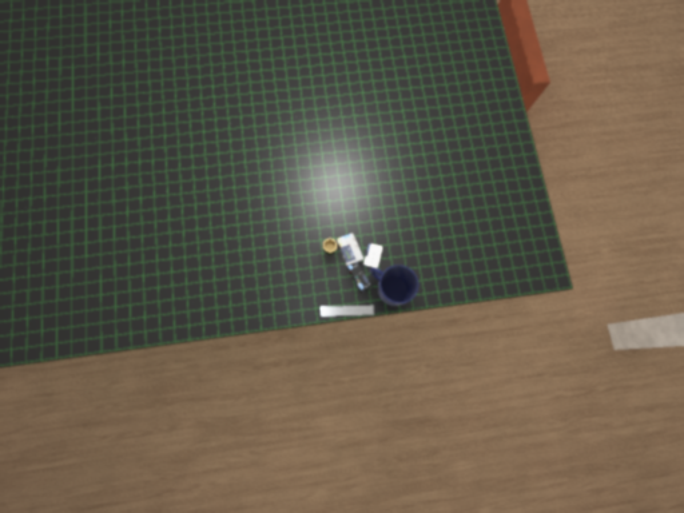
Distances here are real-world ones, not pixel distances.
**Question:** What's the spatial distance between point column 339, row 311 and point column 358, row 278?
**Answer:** 9 cm

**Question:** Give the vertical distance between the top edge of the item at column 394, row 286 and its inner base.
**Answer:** 8 cm

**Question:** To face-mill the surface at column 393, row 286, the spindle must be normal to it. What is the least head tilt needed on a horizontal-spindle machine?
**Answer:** 89°

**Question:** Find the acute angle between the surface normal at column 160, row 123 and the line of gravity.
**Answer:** 0°

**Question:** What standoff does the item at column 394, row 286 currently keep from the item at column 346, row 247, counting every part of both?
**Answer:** 4 cm

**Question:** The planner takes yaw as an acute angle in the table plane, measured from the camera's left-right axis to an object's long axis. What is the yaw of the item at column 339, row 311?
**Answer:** 2°

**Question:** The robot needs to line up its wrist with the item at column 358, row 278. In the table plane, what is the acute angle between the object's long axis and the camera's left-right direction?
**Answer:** 62°

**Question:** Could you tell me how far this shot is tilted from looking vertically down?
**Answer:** 14°

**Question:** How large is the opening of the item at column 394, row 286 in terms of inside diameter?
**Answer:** 8 cm

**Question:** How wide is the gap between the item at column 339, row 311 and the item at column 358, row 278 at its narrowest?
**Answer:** 3 cm

